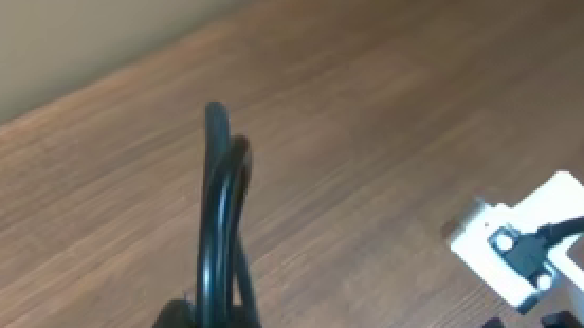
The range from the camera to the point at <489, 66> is 71.3 cm.
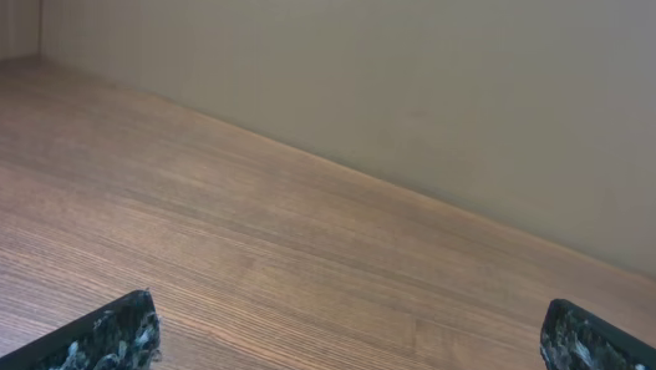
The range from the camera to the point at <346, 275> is 41.2 cm.
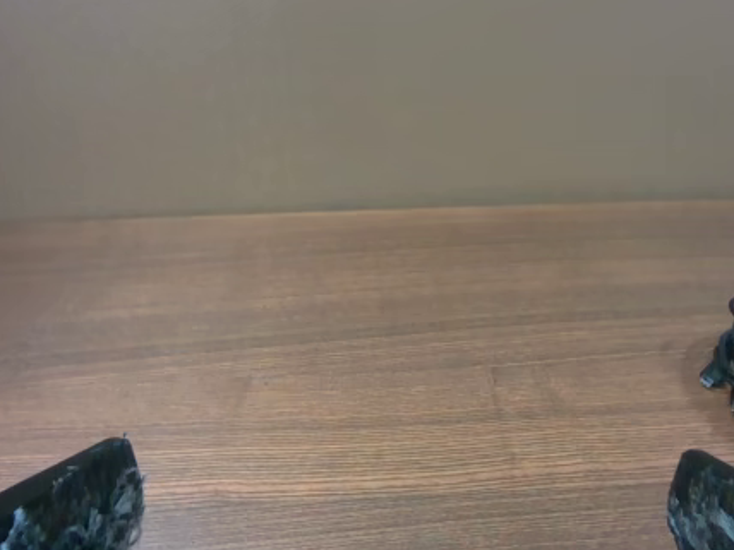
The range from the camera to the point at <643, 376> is 36.4 cm.
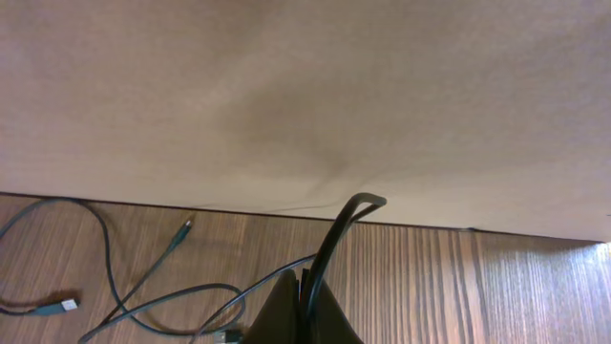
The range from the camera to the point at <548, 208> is 24.3 cm.
